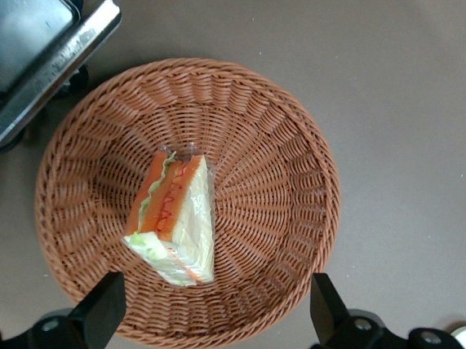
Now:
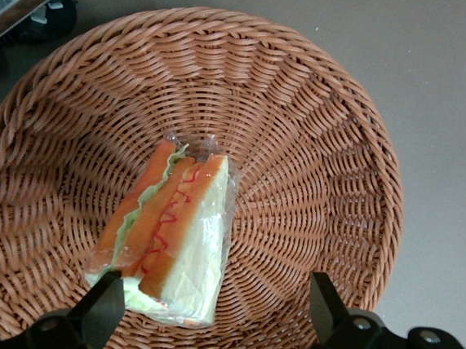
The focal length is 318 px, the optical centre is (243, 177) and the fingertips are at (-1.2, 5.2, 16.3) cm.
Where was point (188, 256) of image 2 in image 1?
[184, 219]
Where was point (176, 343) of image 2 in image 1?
[189, 300]
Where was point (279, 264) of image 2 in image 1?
[257, 232]
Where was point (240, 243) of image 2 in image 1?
[224, 219]
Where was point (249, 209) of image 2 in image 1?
[227, 193]
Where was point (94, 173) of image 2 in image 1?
[113, 180]
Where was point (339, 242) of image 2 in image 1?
[301, 210]
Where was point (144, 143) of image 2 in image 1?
[145, 155]
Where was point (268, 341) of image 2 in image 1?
[257, 291]
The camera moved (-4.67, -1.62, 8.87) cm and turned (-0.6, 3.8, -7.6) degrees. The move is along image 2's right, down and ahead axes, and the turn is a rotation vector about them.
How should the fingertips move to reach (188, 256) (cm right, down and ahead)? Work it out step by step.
Same point in image 1: (184, 219)
Lens distortion: small
Corrected for the turn = (184, 219) rotated by (0.6, -3.8, 7.6) degrees = (157, 207)
Disparity in y = 207 - 256 = -49 px
Pixels from centre = 207 - 177 = 30 px
Depth = (focal length * move down - pixels from centre * move ahead) / disparity = (318 * (-1.62) - 30 * 8.87) / (-49) = (-515.16 - 266.1) / (-49) = -781.26 / (-49) = 15.9 cm
Right of the camera = (x - centre x) * depth / focal length = (188 - 243) * 15.9 / 318 = -2.8 cm
Down from the camera = (y - centre y) * depth / focal length = (256 - 177) * 15.9 / 318 = 4.0 cm
Offset = (right, down, depth) - fingertips = (-2.8, 4.0, 15.9) - (-1.2, 5.2, 16.3) = (-1.6, -1.2, -0.4) cm
Would closing now pinch that exact spot? maybe
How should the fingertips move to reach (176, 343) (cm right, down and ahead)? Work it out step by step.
Same point in image 1: (189, 300)
Lens distortion: small
Corrected for the turn = (189, 300) rotated by (0.6, -3.8, 7.6) degrees = (151, 288)
Disparity in y = 288 - 343 = -55 px
Pixels from centre = 288 - 177 = 111 px
Depth = (focal length * move down - pixels from centre * move ahead) / disparity = (318 * (-1.62) - 111 * 8.87) / (-55) = (-515.16 - 984.57) / (-55) = -1499.73 / (-55) = 27.3 cm
Right of the camera: about -5.8 cm
Down from the camera: about 14.4 cm
Offset = (right, down, depth) - fingertips = (-5.8, 14.4, 27.3) - (-1.2, 5.2, 16.3) = (-4.6, 9.2, 11.0) cm
Would closing now pinch that exact spot? no
